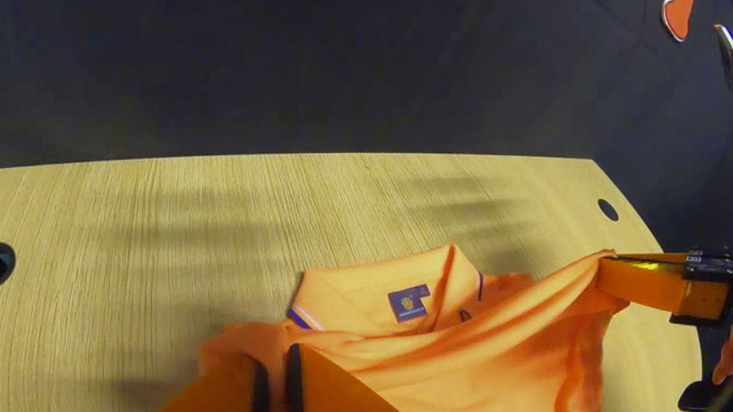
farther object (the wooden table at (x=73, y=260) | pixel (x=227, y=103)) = Pixel (x=227, y=103)
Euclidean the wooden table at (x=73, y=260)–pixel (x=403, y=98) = 36.7 centimetres
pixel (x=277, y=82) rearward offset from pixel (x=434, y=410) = 6.6 centimetres
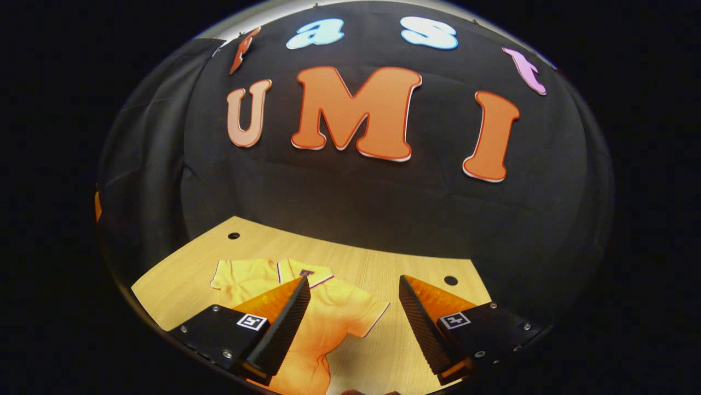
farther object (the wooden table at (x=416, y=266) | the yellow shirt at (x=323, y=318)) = The wooden table
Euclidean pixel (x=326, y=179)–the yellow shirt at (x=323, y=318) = 44.3 centimetres
